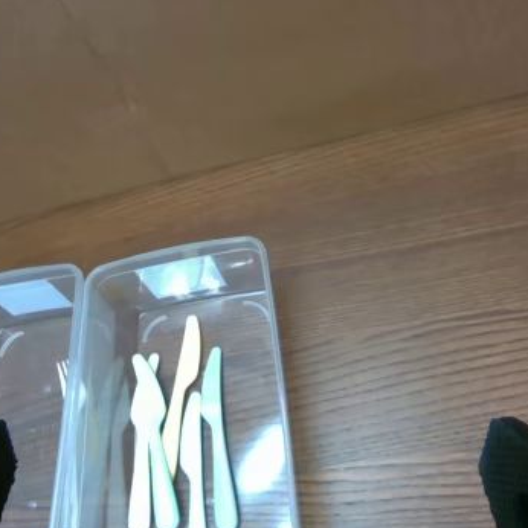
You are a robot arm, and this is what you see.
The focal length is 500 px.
How far is the white utensil seen at (223, 489) from the end effector fingertips? Answer in inches. Digits only. -> 15.7
